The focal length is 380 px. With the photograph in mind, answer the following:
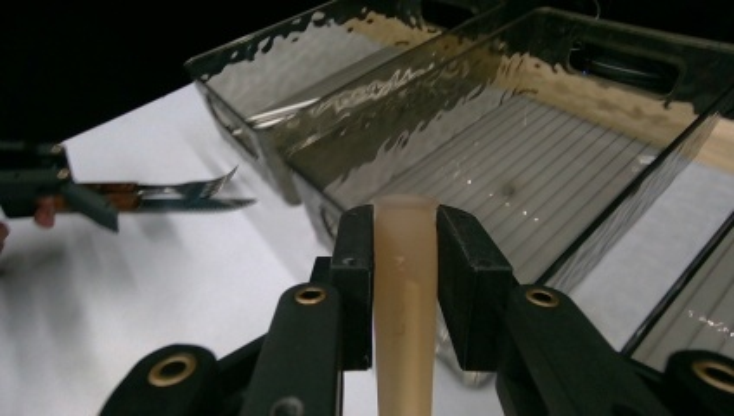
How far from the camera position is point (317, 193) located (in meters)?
0.202

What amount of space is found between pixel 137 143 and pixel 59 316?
0.672ft

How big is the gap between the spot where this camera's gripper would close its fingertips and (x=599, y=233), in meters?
0.117

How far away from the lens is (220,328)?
239 millimetres

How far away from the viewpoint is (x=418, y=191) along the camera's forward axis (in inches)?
11.51

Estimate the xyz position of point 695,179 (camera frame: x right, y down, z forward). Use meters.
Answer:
(0.228, -0.020, 0.260)

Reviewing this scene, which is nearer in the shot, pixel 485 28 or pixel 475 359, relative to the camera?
pixel 475 359

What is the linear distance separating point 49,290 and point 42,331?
0.037 metres

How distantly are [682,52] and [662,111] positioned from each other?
4.3 centimetres

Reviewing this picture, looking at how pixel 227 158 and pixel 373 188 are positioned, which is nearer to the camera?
pixel 373 188

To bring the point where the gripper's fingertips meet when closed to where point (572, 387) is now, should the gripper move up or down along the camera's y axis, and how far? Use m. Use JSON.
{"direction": "down", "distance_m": 0.017}

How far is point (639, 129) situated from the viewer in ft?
0.975

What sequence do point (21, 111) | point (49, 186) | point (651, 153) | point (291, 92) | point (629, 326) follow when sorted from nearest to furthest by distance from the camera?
point (629, 326) < point (49, 186) < point (651, 153) < point (291, 92) < point (21, 111)

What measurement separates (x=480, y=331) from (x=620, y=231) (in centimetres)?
19.1

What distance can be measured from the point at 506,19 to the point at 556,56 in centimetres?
5.8

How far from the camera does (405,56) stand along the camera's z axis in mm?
289

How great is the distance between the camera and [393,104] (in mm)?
261

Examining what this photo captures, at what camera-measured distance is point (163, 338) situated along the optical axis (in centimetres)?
24.0

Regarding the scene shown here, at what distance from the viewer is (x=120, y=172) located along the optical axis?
373 mm

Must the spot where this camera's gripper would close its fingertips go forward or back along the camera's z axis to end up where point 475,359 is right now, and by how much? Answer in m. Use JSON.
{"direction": "back", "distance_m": 0.036}

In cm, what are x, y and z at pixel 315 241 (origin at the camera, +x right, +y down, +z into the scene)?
(-3.7, 2.5, 27.5)

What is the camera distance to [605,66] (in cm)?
29.9

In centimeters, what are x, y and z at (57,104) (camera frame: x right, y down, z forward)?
(-63.3, -21.1, 76.6)

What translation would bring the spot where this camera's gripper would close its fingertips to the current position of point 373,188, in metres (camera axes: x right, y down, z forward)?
(-0.004, -0.022, 0.181)

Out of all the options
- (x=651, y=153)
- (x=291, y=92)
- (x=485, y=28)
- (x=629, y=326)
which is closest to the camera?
(x=629, y=326)

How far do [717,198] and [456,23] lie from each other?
27.8cm

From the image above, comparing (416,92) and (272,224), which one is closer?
(416,92)
